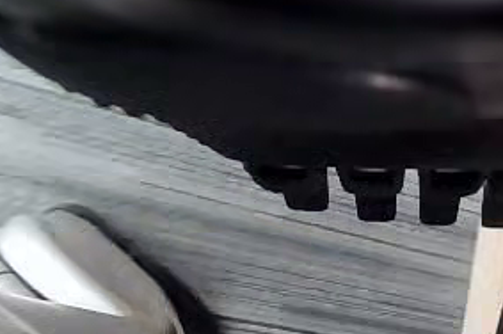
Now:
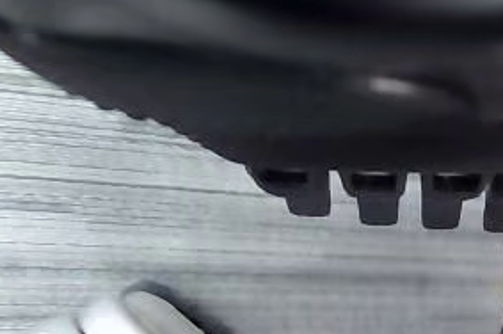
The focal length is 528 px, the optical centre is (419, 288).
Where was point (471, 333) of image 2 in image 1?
[420, 323]
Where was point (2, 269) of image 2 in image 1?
out of view
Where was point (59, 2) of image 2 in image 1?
moved
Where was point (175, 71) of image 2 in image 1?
on the gripper
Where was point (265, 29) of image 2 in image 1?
on the gripper
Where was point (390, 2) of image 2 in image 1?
on the gripper
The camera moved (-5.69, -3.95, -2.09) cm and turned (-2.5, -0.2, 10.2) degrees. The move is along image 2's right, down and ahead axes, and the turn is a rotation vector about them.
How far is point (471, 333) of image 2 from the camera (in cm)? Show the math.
Same point in image 1: (420, 323)
Lens distortion: small
Without the rotation = (420, 323) rotated by (2.5, 0.2, -10.2) degrees = (426, 299)
Parallax in x = 426 − 471 = -45 px
Pixels from centre = 426 − 419 = 7 px
Depth = (focal length × move right − pixels from centre × move ahead) / parallax = (528 × (-5.69) − 7 × (-2.09)) / (-45) = (-3004.32 − (-14.63)) / (-45) = -2989.69 / (-45) = 66.4 cm
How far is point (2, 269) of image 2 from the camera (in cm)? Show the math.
Same point in image 1: out of view, so can't triangulate
Depth by eye ≈ 50.2 cm
